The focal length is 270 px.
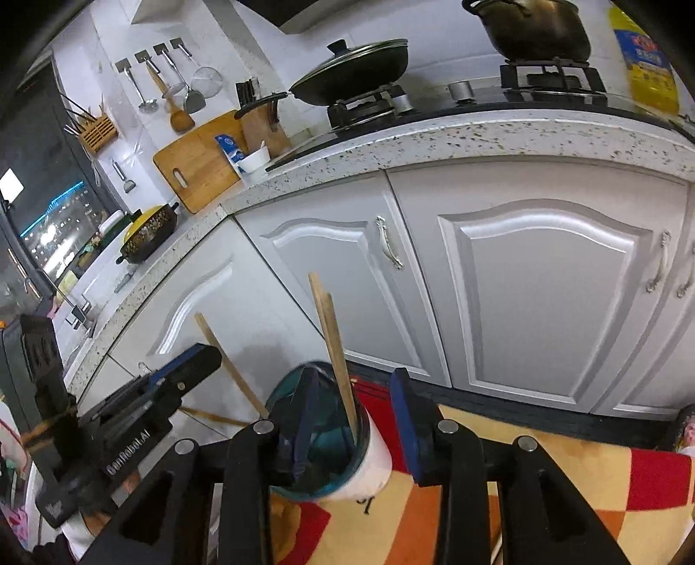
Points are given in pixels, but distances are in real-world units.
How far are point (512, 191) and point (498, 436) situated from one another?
0.287m

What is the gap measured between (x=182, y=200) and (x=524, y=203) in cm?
93.0

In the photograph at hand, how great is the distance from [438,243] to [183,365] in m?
0.374

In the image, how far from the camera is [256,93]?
0.643 m

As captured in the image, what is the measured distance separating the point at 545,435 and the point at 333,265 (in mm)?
502

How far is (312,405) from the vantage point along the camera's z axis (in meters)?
0.094

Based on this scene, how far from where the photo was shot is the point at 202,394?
60.6 centimetres

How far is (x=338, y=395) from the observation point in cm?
23.8

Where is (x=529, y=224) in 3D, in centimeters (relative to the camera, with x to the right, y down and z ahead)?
(23.4, -10.9, 28.0)

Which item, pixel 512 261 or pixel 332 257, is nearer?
pixel 512 261

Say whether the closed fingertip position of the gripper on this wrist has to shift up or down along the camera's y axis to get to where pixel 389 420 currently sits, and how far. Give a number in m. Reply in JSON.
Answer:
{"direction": "down", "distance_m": 0.105}

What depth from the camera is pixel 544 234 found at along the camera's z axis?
276 mm

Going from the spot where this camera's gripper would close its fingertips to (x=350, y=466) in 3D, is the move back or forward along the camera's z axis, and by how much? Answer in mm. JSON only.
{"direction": "forward", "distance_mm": 51}

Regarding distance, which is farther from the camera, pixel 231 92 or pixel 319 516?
pixel 231 92

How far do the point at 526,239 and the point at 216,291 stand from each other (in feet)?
2.173

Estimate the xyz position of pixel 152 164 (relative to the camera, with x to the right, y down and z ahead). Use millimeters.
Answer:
(-778, -567, 720)

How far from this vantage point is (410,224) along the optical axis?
393 mm

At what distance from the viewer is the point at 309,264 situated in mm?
628

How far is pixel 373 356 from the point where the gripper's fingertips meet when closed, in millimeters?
751

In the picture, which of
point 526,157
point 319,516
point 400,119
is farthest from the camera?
point 400,119

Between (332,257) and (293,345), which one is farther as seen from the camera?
(293,345)

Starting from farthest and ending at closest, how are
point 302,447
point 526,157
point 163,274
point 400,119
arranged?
point 163,274 → point 400,119 → point 526,157 → point 302,447

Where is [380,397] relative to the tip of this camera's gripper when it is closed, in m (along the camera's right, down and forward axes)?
(0.039, 0.082, 0.216)

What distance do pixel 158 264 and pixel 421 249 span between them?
1.753 ft

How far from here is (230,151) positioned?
2.492ft

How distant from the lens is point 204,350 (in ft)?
0.524

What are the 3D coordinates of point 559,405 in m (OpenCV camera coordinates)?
(0.554, 0.258, 0.515)
